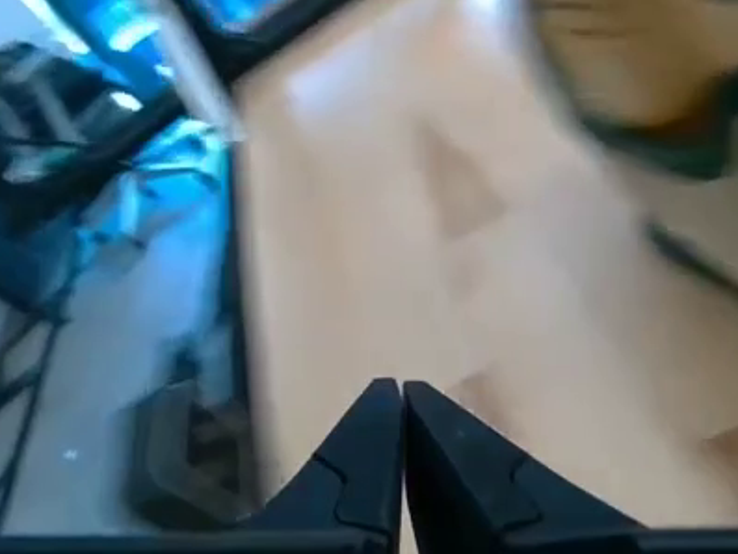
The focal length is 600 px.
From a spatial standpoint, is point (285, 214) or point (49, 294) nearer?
point (285, 214)

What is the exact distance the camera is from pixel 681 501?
0.519ft

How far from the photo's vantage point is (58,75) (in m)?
2.355

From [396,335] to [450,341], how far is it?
0.026 metres

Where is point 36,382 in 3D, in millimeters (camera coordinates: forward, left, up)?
(2445, 1396, -440)

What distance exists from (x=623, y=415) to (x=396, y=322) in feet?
0.332

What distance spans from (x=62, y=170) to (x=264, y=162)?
30.5 centimetres

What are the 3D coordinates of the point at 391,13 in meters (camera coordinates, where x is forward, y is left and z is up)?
(0.470, -0.017, 0.203)

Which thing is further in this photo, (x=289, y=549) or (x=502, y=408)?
(x=502, y=408)

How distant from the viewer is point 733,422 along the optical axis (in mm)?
165

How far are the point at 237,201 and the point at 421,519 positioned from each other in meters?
0.343

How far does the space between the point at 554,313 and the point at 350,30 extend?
1.165 ft

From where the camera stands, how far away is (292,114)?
0.445 meters

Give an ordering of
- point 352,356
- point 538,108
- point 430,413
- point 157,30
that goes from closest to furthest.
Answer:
point 430,413 → point 352,356 → point 538,108 → point 157,30

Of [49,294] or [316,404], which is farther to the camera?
[49,294]

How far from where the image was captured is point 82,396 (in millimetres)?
2159

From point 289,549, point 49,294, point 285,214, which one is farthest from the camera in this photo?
point 49,294

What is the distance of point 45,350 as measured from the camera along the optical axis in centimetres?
259.7

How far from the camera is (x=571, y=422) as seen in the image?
7.41 inches

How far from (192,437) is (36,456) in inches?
88.68

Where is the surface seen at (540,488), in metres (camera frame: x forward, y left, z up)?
(0.065, -0.019, -0.023)

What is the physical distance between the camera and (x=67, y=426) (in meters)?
2.088

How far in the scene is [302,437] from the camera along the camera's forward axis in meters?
0.240
